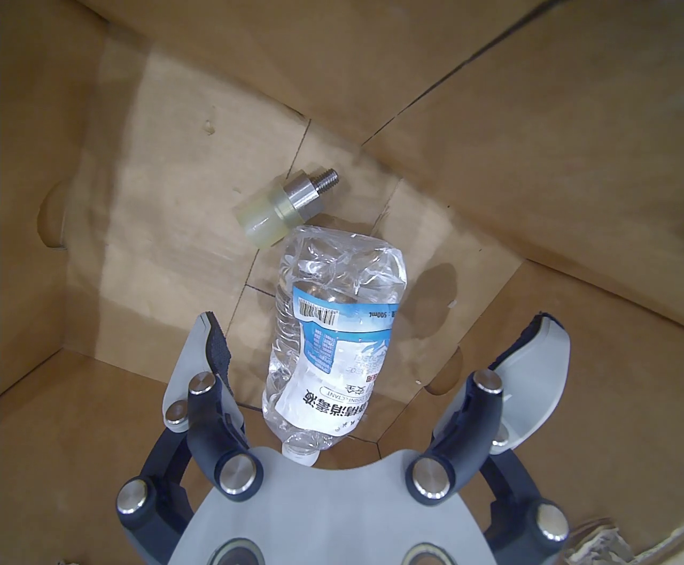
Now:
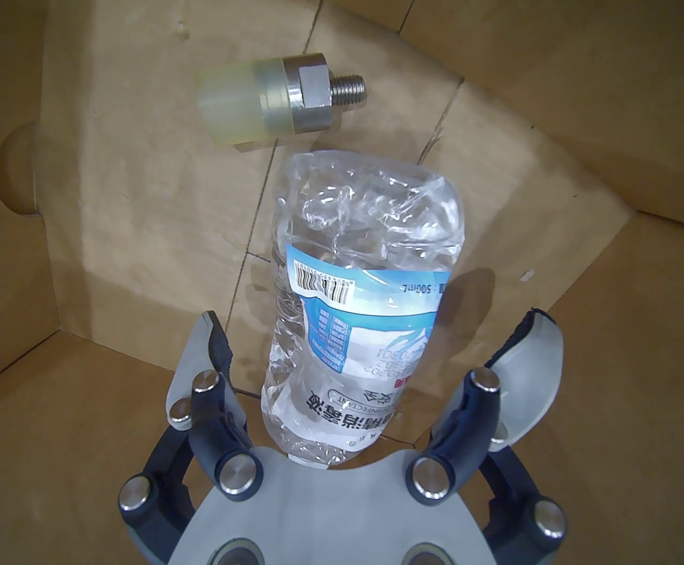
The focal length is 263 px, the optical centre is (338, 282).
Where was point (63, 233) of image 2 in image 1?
[84, 265]
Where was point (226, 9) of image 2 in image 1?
[243, 118]
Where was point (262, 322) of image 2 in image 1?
[253, 340]
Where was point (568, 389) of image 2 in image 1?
hidden
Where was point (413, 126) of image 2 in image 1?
[370, 202]
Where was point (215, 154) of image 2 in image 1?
[226, 214]
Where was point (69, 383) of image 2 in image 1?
[78, 394]
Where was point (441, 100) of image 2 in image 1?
[388, 188]
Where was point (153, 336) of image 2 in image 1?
[154, 353]
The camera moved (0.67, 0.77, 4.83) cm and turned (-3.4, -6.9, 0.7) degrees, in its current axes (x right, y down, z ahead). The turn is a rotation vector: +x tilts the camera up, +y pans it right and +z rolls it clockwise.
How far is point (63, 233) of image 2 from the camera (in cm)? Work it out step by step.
In image 1: (84, 265)
Lens distortion: too large to triangulate
Depth by eye: about 14.2 cm
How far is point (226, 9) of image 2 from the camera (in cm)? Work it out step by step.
In image 1: (243, 118)
Lens distortion: too large to triangulate
Depth by eye: about 9.3 cm
